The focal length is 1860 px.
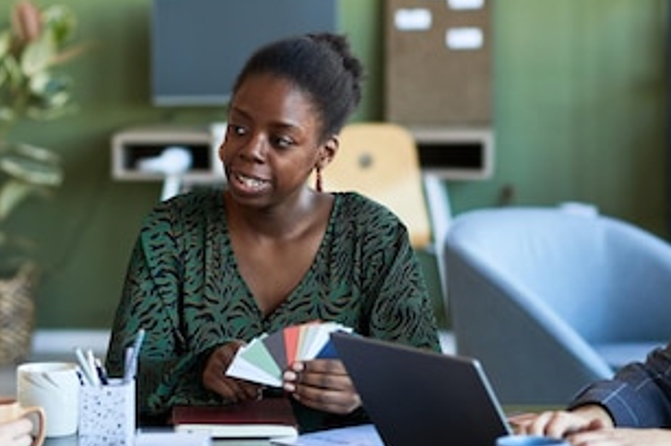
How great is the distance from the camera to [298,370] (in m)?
2.78

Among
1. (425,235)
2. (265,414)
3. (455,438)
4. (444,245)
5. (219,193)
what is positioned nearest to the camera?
(455,438)

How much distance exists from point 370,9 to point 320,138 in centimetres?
438

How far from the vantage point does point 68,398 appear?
267cm

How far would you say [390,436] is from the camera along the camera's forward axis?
2413mm

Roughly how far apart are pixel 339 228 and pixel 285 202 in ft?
0.34

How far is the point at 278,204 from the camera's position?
10.2 feet

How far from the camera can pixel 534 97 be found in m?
7.52

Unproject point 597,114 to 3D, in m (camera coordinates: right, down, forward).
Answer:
(1.04, -0.43, 7.52)

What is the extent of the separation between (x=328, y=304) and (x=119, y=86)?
463 cm

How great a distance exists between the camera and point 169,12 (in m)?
7.32

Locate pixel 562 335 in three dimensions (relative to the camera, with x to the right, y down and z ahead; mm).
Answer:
(504, 251, 4184)

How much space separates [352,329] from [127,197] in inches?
183

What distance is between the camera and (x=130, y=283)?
3.14 metres

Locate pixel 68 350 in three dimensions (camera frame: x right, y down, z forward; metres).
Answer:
(-1.09, 0.52, 7.56)

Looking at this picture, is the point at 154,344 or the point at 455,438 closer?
the point at 455,438

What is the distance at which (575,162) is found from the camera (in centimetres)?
753

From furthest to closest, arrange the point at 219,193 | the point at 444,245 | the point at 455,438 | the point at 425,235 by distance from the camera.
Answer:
the point at 425,235 > the point at 444,245 > the point at 219,193 > the point at 455,438

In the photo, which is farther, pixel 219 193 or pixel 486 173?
pixel 486 173

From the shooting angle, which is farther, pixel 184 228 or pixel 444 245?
pixel 444 245

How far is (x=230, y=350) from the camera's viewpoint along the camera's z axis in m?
2.88

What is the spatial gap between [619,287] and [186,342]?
1.96 metres

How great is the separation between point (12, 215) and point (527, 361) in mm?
3857
